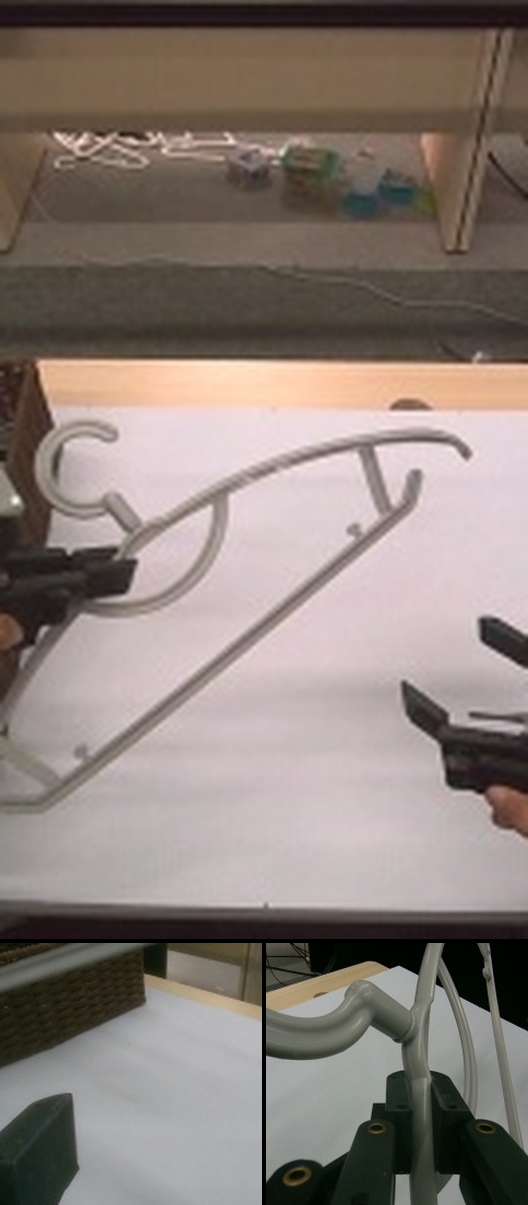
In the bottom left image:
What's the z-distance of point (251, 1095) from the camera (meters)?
0.342m
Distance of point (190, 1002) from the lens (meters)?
0.551m
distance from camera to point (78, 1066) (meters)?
0.409m
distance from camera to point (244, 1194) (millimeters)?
244mm
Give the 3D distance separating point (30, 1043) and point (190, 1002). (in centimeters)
26.0cm
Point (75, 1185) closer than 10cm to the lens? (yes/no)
No
